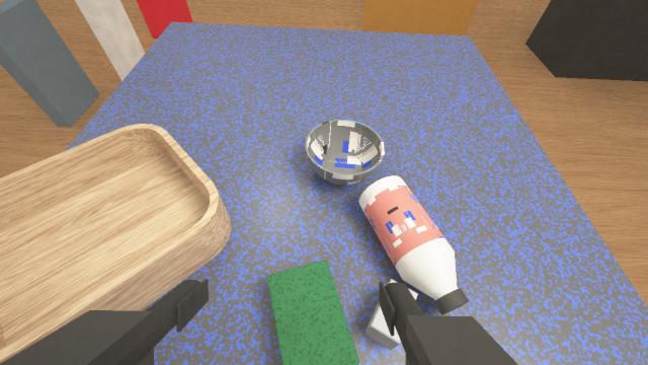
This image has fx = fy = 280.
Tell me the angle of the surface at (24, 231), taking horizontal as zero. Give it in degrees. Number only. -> 0
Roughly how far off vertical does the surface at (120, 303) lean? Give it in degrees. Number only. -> 0
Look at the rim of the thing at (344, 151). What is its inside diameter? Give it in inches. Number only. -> 4.0
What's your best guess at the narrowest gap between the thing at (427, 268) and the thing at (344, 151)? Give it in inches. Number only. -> 0.9
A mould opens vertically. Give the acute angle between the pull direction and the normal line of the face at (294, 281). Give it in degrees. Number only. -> 0
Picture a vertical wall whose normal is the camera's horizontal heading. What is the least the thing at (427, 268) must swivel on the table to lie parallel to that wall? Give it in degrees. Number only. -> 68
